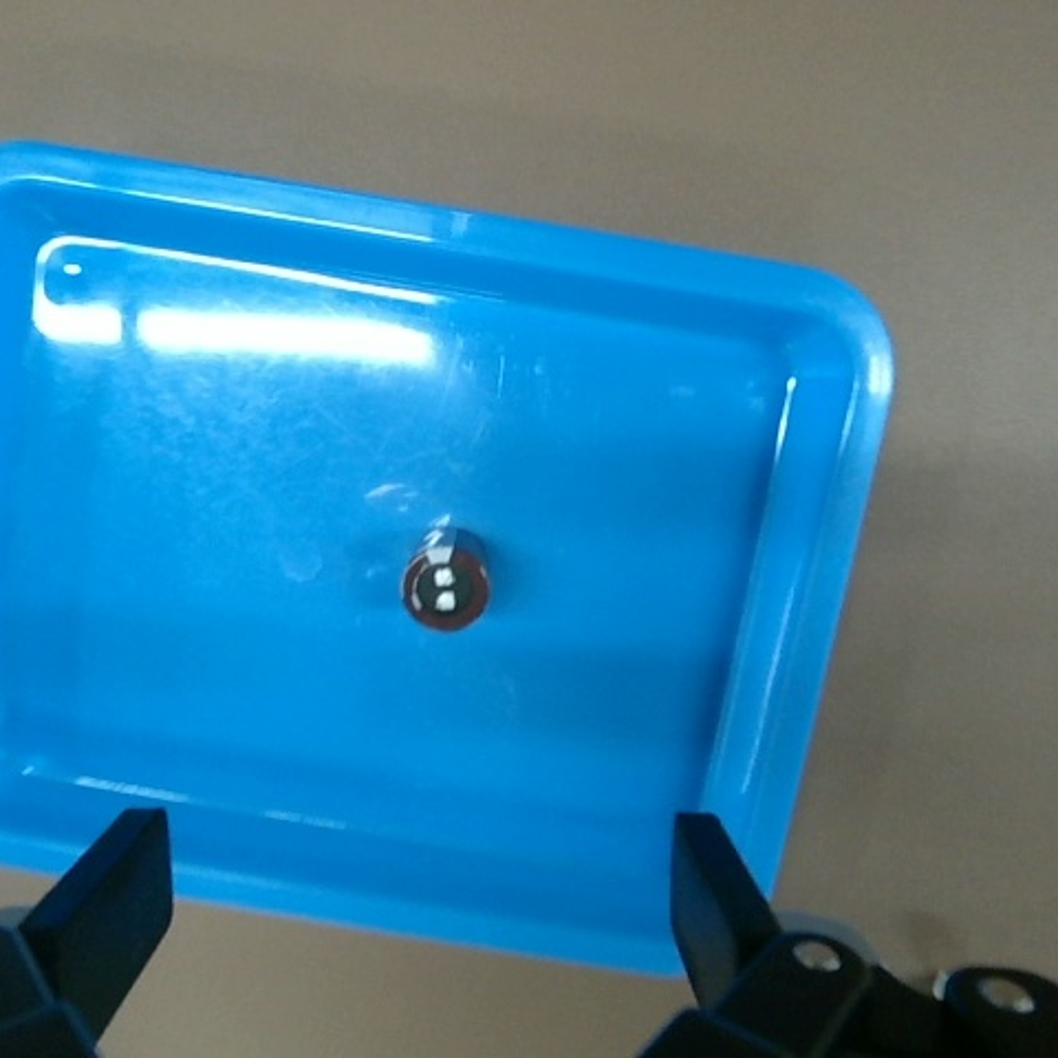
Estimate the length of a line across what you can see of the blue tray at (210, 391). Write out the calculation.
True size ~ 26.1 cm
Opposite edges: (310, 915), (426, 205)
Size in the image = sqrt((426 - 310)**2 + (915 - 205)**2) = 719 px
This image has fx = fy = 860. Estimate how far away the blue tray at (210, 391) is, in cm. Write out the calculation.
Depth = focal length * true size / size in the image = 860 * 26.1 / 719 = 31.2 cm
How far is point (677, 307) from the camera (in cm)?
29.7
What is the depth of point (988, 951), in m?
0.352
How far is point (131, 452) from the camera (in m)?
0.324
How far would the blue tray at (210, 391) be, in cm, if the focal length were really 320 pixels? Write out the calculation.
Depth = focal length * true size / size in the image = 320 * 26.1 / 719 = 11.6 cm
